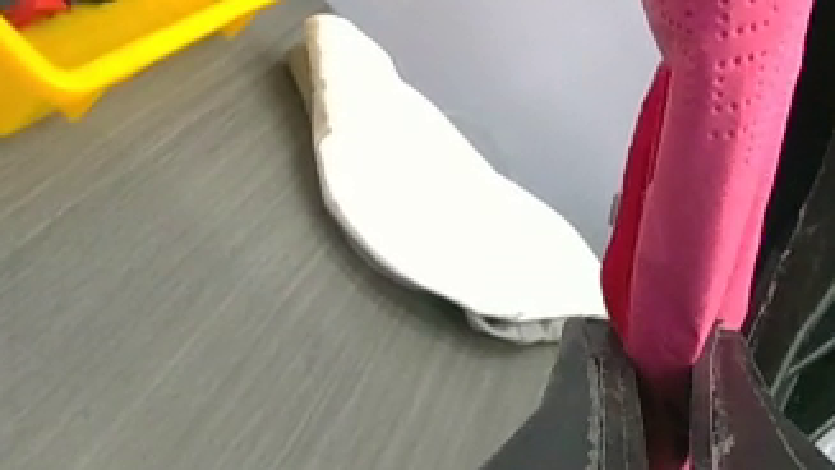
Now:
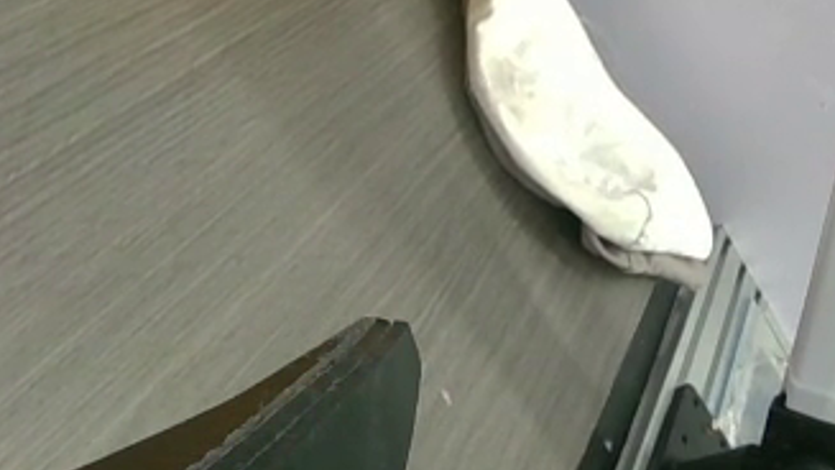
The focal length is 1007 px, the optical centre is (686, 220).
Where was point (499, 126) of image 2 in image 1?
[357, 235]
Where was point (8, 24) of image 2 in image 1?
out of view
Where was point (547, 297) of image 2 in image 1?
[440, 384]
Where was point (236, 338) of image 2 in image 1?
out of view
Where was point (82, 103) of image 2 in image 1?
out of view
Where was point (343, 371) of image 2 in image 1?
on the gripper
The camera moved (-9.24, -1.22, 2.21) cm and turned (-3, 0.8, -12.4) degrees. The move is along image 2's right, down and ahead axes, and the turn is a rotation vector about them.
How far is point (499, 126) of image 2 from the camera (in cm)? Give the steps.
Same point in image 1: (357, 235)
Lens distortion: small
Without the rotation = (357, 235) rotated by (3, -0.8, 12.4) degrees = (351, 110)
Parallax in x = 351 - 499 = -148 px
Pixels from centre = 351 - 686 = -335 px
Depth = (focal length * move right - pixels from centre * move ahead) / parallax = (1007 * (-9.24) - (-335) * 2.21) / (-148) = (-9304.68 - (-740.35)) / (-148) = -8564.33 / (-148) = 57.9 cm
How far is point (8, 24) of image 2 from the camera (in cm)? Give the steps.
Same point in image 1: out of view, so can't triangulate
Estimated depth ≈ 34.9 cm
